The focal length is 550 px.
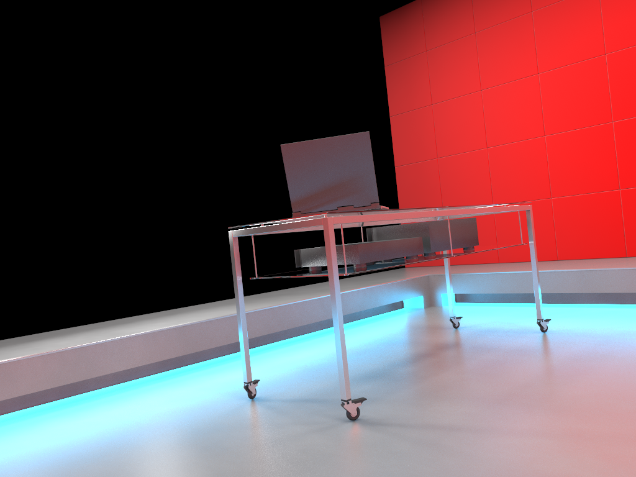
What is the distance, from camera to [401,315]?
13.1 feet

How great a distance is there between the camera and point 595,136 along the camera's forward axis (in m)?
4.13

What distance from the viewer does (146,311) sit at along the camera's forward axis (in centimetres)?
349

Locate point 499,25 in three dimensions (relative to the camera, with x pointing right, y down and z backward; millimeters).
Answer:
(1512, -1782, -4600)

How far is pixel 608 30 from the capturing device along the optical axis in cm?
402

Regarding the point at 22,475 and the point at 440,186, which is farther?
the point at 440,186

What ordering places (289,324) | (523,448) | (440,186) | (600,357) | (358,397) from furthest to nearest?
1. (440,186)
2. (289,324)
3. (600,357)
4. (358,397)
5. (523,448)

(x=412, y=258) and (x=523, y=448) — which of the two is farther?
(x=412, y=258)

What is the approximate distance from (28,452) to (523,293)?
129 inches

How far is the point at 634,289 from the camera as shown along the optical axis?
10.8ft

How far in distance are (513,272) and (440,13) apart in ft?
8.43

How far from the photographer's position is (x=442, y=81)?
5.01 m

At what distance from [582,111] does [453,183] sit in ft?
4.03

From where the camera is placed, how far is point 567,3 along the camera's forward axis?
4.21 meters

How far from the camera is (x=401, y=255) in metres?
2.31

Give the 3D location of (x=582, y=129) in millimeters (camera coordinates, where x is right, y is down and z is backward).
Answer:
(2013, -830, -4196)

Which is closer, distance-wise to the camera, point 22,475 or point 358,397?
point 22,475

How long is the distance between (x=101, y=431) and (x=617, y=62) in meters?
4.08

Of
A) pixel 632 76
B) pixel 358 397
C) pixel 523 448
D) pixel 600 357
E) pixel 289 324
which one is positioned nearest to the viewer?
pixel 523 448

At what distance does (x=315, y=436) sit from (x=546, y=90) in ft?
12.1

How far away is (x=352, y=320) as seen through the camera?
3.95m

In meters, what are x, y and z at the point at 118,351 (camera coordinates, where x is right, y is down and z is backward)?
(-0.91, 0.52, -2.52)

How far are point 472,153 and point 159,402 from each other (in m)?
3.56
